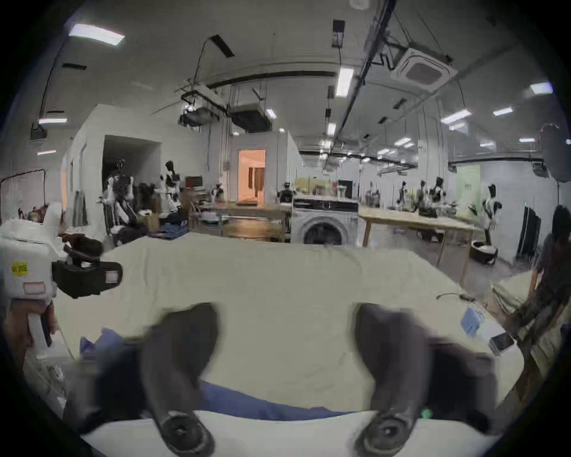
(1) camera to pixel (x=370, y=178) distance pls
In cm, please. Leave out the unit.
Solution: 690.0
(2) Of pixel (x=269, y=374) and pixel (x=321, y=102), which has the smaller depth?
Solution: pixel (x=269, y=374)
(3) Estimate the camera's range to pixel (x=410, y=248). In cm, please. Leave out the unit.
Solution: 276.3
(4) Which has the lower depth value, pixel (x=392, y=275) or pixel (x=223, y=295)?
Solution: pixel (x=223, y=295)
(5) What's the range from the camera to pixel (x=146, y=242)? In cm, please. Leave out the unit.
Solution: 88.3
